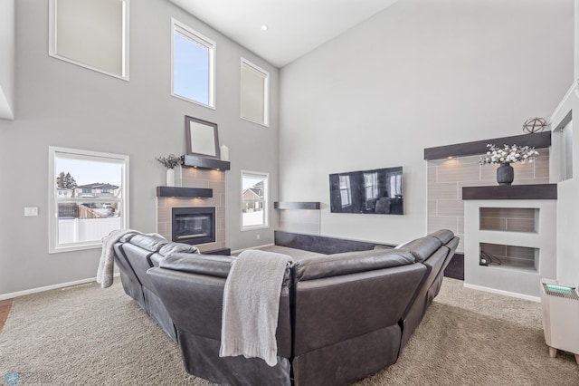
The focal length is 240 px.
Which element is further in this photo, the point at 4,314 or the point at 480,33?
the point at 480,33

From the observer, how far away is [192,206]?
5.00m

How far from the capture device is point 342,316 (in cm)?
138

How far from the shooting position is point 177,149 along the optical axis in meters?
4.81

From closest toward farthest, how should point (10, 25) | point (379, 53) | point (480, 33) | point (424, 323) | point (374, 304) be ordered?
point (374, 304)
point (424, 323)
point (10, 25)
point (480, 33)
point (379, 53)

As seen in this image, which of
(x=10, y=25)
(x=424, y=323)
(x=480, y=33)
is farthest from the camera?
(x=480, y=33)

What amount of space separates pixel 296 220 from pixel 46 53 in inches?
210

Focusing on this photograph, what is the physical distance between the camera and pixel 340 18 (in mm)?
5117

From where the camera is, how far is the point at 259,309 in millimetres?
1257

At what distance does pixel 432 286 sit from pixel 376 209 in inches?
90.5

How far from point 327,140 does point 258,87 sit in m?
2.59

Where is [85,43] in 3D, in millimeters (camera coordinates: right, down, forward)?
(-3254, -2373, 3879)

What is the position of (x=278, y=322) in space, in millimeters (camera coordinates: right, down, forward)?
(-59, 672, 1269)

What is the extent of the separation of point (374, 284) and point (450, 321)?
1710mm

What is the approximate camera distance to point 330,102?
5734mm

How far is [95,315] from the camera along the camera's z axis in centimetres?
261

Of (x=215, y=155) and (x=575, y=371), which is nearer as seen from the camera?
(x=575, y=371)

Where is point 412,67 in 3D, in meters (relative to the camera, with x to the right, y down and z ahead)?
(2.25, -2.30, 4.46)

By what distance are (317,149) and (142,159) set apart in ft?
12.2

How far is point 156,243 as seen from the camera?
208cm

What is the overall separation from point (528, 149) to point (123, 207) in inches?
237

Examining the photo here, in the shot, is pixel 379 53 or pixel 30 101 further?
pixel 379 53

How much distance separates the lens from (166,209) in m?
4.59
